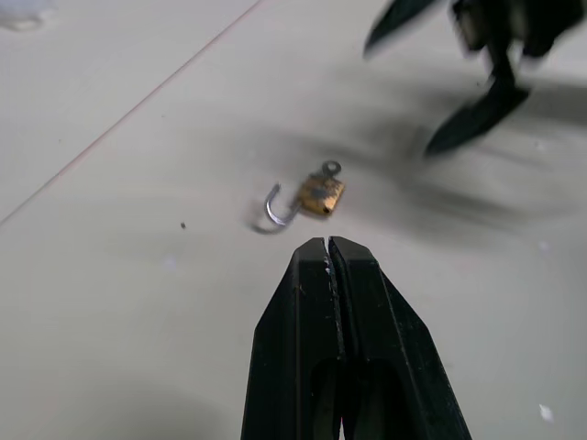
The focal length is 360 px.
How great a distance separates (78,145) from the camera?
9.40 inches

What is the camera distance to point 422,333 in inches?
2.55

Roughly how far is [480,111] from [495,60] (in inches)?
1.11

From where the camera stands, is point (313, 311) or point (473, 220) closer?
point (313, 311)

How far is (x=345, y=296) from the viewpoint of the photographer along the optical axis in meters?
0.069

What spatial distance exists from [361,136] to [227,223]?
11.4 cm

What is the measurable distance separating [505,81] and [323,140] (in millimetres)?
111

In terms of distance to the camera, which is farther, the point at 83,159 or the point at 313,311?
the point at 83,159

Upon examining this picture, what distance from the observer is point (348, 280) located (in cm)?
7.1

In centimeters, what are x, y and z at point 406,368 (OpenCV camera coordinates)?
(1.8, 2.3, 5.8)

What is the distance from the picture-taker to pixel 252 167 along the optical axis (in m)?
0.228

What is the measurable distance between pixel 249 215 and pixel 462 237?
121 mm

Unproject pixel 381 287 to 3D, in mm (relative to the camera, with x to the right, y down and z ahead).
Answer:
(17, 12, 70)

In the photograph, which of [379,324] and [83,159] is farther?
[83,159]

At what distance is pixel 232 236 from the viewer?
7.73 inches

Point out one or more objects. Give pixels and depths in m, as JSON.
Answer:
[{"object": "key", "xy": [327, 170], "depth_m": 0.229}]

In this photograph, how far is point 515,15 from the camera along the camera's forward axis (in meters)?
0.178

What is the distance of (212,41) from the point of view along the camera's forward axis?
33.1cm
